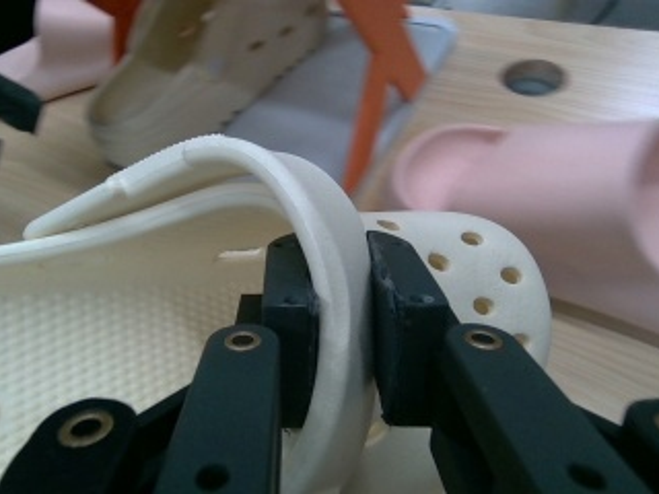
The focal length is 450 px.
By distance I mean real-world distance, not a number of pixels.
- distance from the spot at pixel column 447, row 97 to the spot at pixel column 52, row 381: 34.0 cm.
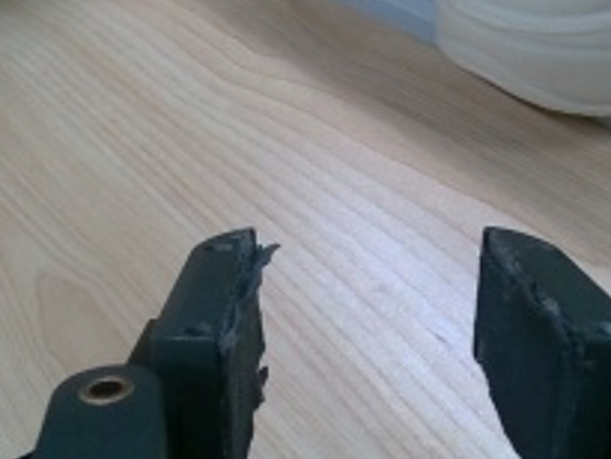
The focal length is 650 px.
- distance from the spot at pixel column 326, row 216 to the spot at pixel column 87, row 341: 9.3 cm.
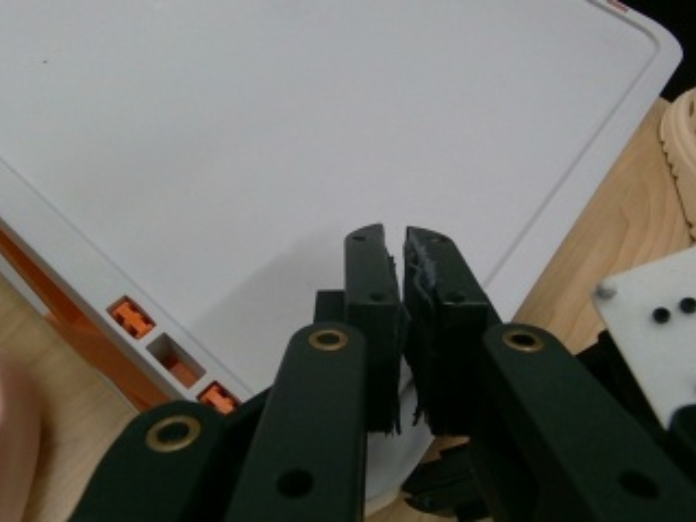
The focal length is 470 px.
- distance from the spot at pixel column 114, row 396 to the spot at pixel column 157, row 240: 17.6 cm.
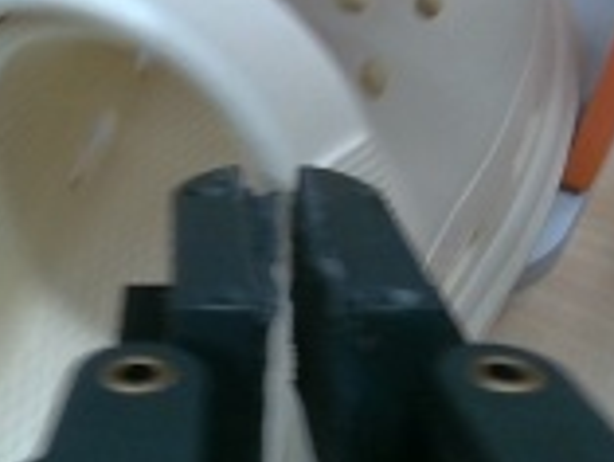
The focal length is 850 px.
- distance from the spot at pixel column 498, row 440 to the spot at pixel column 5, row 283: 13.5 cm.
